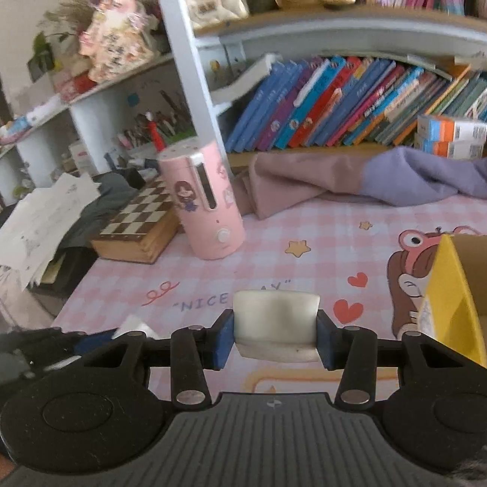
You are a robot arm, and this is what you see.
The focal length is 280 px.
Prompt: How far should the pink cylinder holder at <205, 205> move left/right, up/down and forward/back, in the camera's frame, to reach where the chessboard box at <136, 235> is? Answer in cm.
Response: 13.2 left, 3.4 down, 6.5 forward

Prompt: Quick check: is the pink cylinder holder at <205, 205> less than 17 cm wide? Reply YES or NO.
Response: YES

